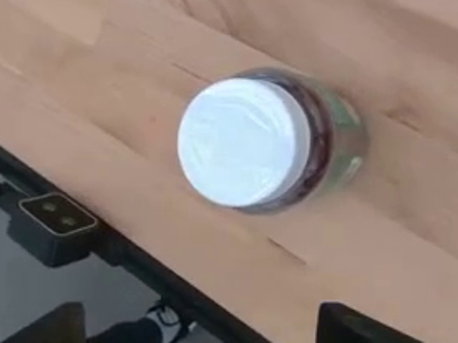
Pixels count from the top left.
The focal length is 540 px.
Q1. What's the minimum gripper opening that fits around the white cap at (244, 126)?
A1. 5.1 cm

